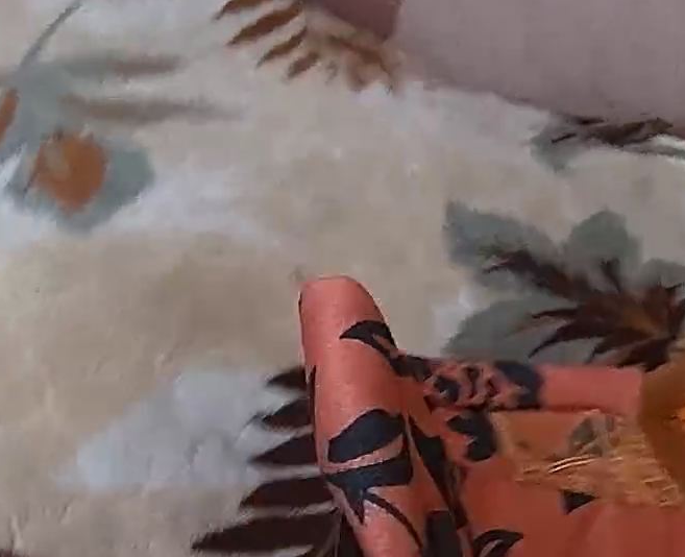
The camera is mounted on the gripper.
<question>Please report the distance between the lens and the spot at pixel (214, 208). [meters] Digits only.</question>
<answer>0.224</answer>
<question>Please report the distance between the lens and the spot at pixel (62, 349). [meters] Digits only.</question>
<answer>0.173</answer>
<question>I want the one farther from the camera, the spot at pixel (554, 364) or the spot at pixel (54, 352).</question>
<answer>spot at pixel (554, 364)</answer>
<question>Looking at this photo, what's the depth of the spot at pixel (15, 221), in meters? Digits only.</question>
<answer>0.196</answer>
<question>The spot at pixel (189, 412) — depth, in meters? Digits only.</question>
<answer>0.173</answer>
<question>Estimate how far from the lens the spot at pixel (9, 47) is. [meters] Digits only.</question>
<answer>0.250</answer>
